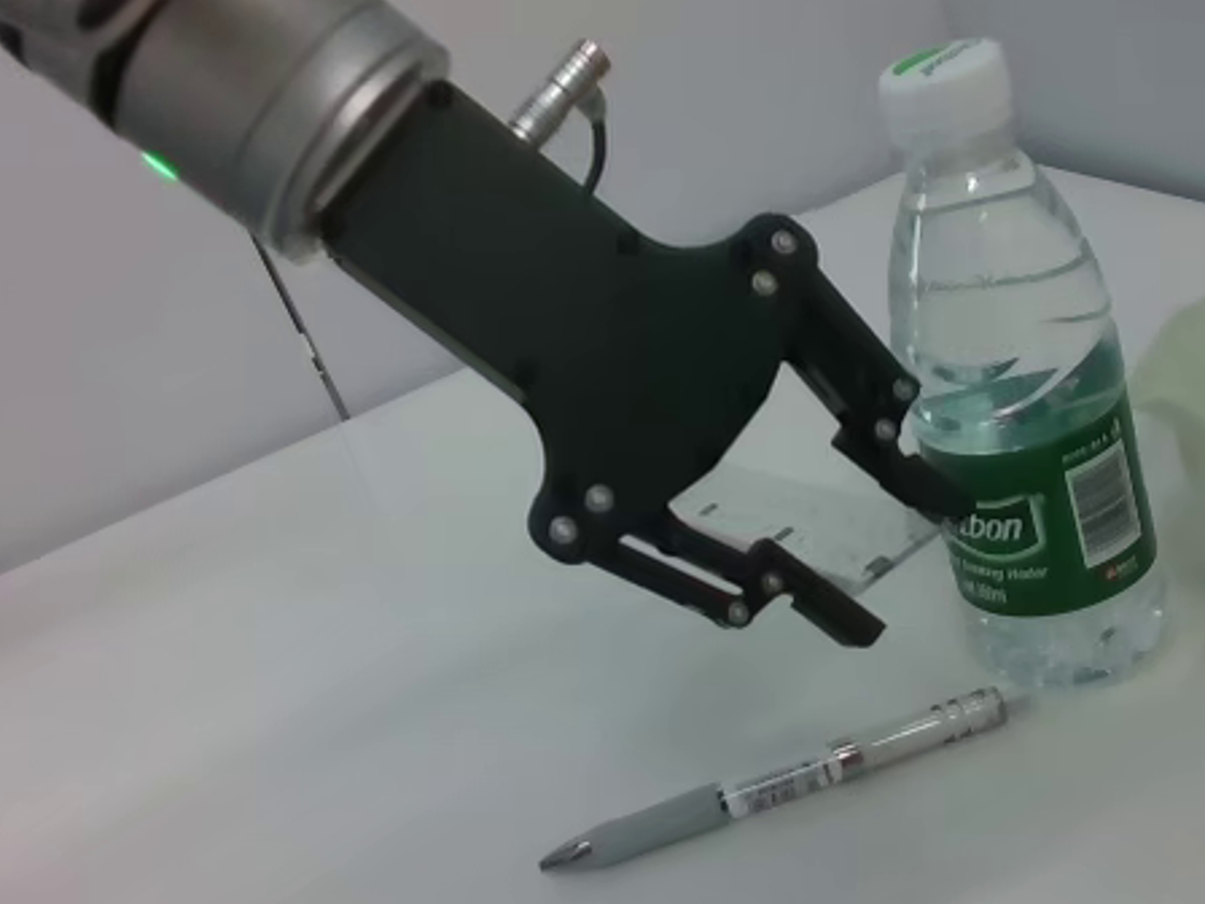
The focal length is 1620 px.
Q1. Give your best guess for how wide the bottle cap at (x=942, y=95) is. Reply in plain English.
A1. The estimated width of the bottle cap at (x=942, y=95) is 3.2 cm.

